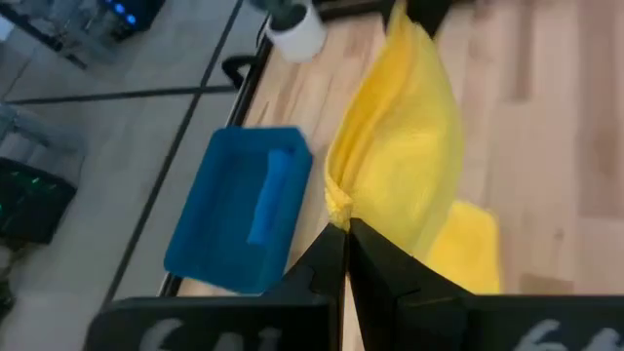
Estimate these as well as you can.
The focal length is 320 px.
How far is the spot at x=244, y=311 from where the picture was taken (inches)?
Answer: 1.4 inches
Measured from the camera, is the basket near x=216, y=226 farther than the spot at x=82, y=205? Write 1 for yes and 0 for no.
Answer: 0
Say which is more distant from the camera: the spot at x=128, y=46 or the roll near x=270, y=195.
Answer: The spot at x=128, y=46
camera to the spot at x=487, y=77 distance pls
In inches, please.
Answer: 18.1 inches
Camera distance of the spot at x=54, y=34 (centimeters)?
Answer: 261.8 centimeters
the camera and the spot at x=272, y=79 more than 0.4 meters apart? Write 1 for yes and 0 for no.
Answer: 1
